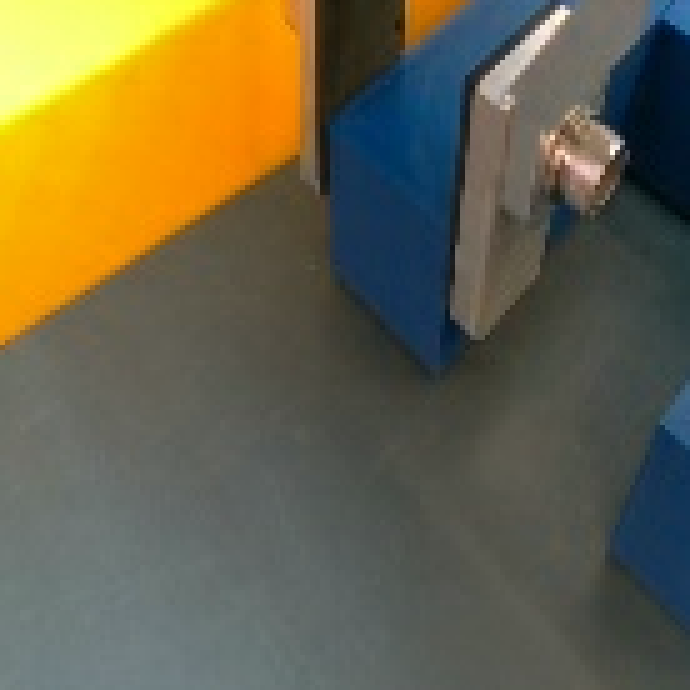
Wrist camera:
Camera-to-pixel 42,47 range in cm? 14.7
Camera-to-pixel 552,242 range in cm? 16.8
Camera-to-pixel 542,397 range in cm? 15.2
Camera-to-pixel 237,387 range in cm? 15.5
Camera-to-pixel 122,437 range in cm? 15.0
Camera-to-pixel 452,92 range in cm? 14.3
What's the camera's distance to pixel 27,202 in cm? 14.9
